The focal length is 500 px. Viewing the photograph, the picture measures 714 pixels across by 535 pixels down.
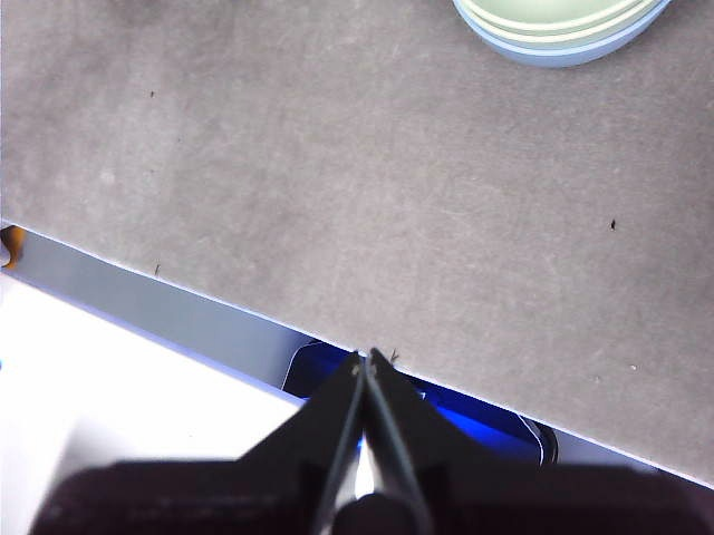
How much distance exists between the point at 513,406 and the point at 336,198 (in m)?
0.189

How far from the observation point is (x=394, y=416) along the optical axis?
0.094 meters

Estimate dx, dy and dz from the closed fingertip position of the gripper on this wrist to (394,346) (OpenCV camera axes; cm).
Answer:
(2.0, 3.0, 21.3)

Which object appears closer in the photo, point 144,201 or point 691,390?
point 691,390

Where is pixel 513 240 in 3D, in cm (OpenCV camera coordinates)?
(9.6, -1.7, 32.7)

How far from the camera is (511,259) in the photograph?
32.6 cm

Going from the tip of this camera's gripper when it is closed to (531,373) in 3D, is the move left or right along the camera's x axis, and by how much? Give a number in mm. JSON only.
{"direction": "right", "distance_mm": 103}

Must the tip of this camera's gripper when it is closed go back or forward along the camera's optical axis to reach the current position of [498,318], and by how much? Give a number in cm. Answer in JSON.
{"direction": "forward", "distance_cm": 19.1}

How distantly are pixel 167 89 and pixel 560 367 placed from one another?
1.270 ft

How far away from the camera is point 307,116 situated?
392mm

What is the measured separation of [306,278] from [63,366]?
24.4cm

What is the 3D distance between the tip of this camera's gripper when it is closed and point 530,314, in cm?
21.2

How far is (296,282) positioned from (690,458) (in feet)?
0.885

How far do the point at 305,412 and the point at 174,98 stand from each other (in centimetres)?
41.4

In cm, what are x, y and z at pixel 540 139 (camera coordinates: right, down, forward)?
(11.4, -8.2, 32.9)

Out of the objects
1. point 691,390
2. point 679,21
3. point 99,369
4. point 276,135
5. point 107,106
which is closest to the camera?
point 691,390

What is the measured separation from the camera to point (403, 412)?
0.313ft

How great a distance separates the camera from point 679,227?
0.296 meters

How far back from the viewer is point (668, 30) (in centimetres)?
31.1

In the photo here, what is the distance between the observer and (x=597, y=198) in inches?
12.32

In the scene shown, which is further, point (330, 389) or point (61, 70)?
point (61, 70)

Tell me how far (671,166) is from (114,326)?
0.430 meters

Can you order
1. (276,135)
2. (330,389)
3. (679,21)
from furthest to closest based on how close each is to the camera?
(276,135)
(679,21)
(330,389)

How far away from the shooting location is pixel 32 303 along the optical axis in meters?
0.465

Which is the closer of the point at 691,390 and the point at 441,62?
the point at 691,390

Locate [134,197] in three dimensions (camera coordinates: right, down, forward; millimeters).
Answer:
(-202, -59, 440)

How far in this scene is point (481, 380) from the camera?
1.063 ft
